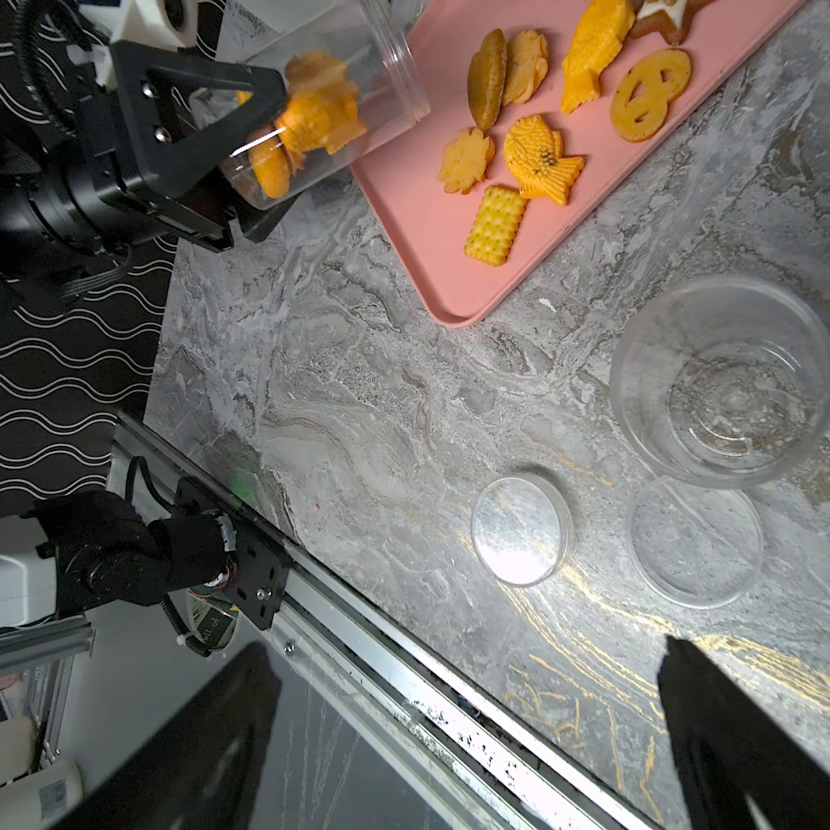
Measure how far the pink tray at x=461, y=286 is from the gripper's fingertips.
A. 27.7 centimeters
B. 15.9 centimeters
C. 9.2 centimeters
A. 27.7 centimeters
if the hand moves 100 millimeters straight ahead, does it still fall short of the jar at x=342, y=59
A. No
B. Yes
B. Yes
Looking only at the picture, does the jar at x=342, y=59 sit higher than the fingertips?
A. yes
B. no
A. yes
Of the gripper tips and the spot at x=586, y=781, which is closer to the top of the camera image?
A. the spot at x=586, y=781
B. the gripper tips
B. the gripper tips
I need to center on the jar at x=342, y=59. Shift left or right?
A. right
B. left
B. left
